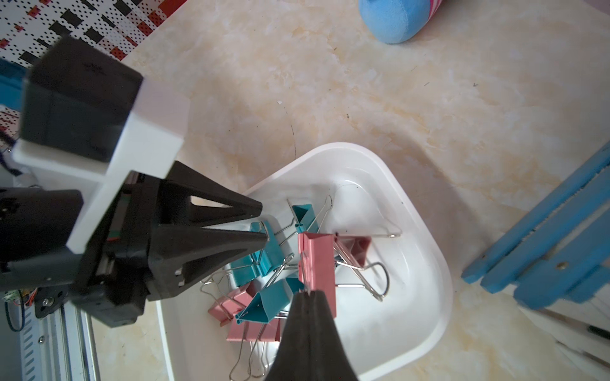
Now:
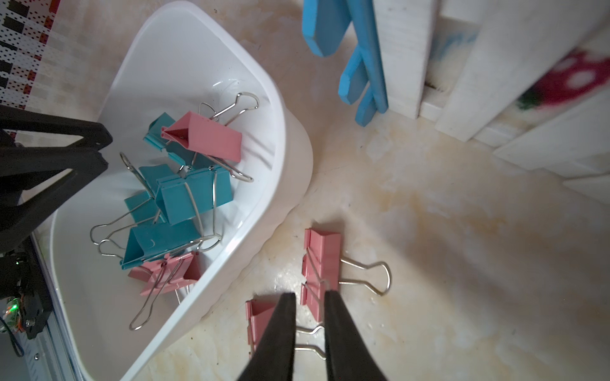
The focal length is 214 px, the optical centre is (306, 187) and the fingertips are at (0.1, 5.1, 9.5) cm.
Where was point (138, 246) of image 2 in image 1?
[262, 312]
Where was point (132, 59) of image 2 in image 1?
[294, 167]
